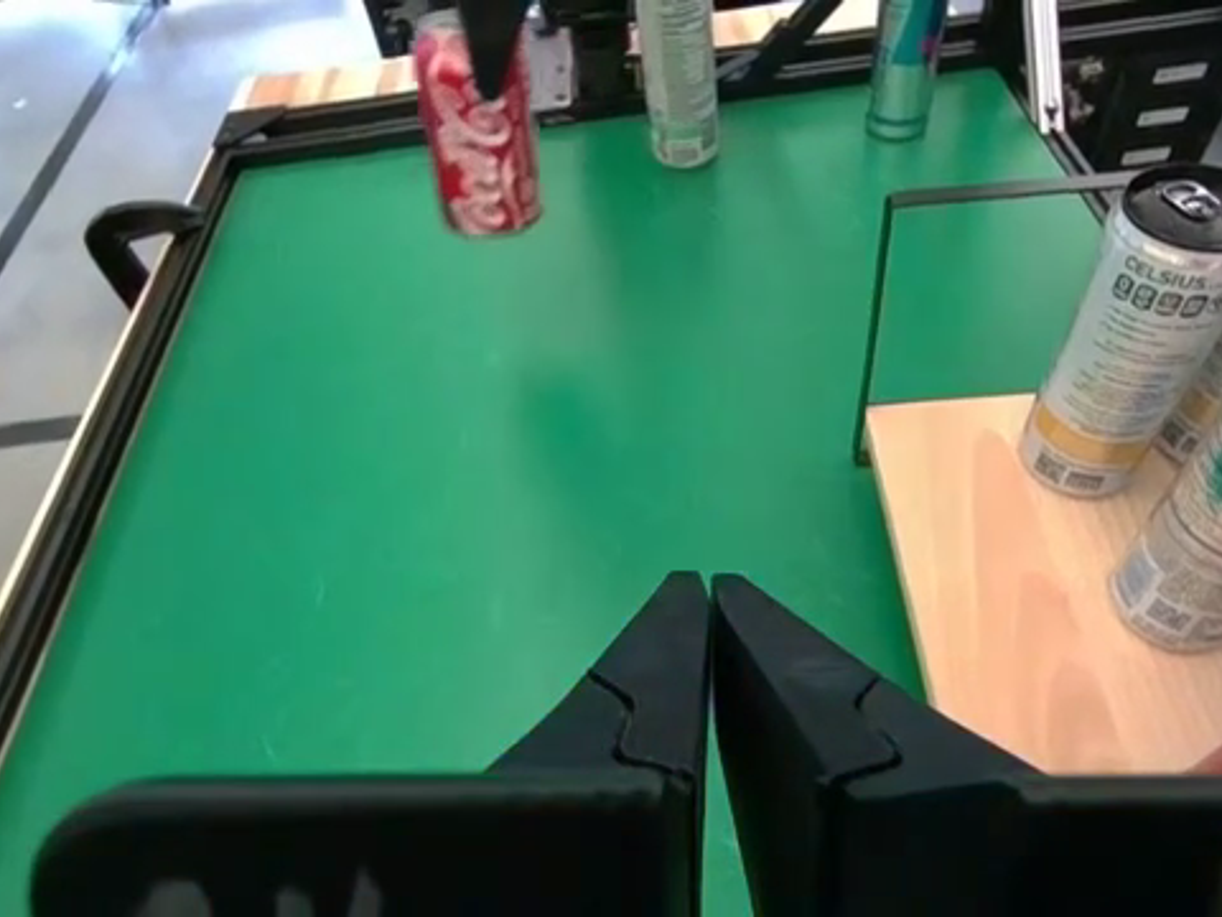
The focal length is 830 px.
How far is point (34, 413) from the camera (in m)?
1.813
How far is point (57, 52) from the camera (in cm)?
306.6
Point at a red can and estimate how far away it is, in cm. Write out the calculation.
Position in the image: (482, 128)
Endpoints: (425, 128), (531, 114)
Size in the image = √((531 − 425)² + (128 − 114)²) = 107 px
Actual size ≈ 6.2 cm
Depth = focal length × actual size / size in the image = 830 × 6.2 / 107 = 48.1 cm
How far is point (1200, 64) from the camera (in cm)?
75.3
